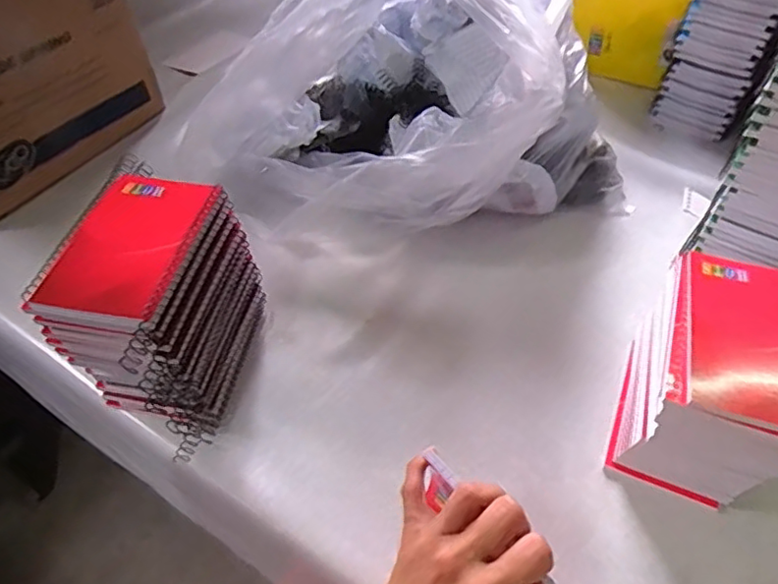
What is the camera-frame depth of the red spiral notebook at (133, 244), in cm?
40.6
